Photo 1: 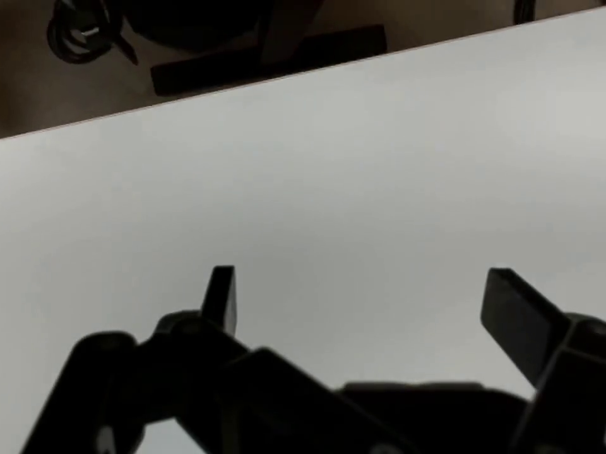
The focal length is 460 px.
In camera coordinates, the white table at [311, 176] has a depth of 50.9 centimeters.
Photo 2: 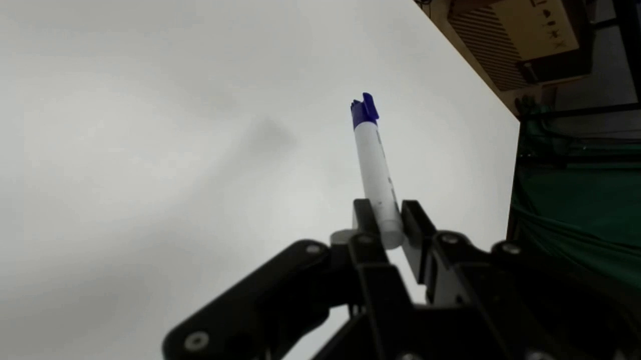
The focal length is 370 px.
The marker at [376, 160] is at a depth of 18.7 centimeters.
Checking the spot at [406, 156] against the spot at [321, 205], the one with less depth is the spot at [321, 205].
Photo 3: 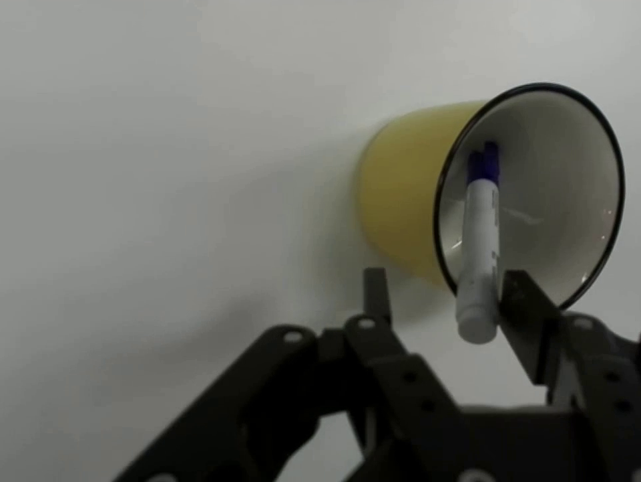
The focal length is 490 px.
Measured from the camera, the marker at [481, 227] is 19.9 centimeters away.
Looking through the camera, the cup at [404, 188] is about 19.4 centimeters away.
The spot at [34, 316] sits 20.8 centimeters from the camera.
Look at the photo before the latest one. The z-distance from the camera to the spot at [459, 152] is 51.5 centimeters.
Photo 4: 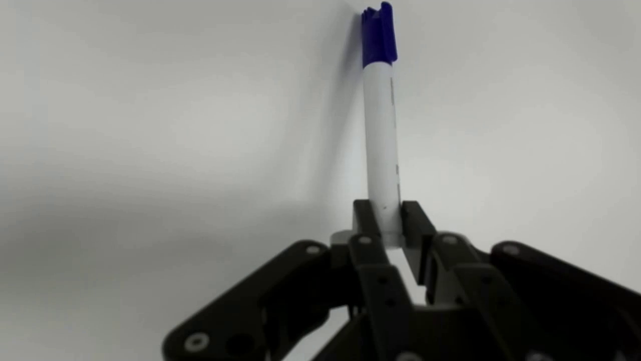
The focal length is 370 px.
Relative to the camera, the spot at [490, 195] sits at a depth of 26.5 centimeters.
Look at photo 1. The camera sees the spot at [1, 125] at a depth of 122.1 centimeters.
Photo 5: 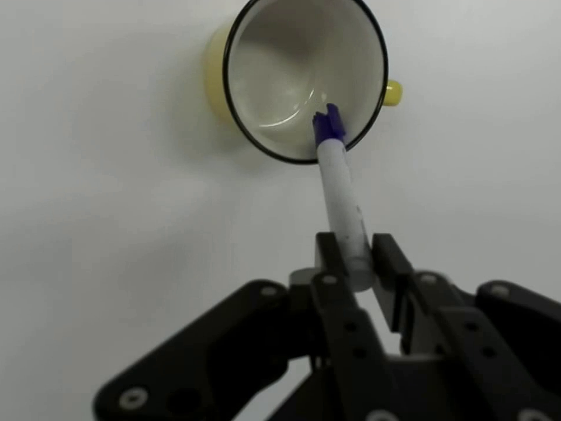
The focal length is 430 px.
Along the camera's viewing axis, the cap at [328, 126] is 23.0 centimeters out.
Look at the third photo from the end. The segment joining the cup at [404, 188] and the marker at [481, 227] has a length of 3.7 centimeters.
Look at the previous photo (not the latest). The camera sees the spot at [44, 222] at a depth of 14.3 centimeters.
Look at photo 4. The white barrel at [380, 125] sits 17.5 centimeters from the camera.
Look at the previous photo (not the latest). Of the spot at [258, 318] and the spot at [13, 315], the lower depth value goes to the spot at [258, 318].
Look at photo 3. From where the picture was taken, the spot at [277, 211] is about 23.4 centimeters away.
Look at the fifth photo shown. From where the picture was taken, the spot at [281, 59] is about 29.0 centimeters away.
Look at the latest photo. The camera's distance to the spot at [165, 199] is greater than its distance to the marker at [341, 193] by 11.4 centimeters.
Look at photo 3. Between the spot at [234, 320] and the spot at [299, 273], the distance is 3.7 centimeters.
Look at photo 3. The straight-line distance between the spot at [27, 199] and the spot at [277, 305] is 11.2 centimeters.
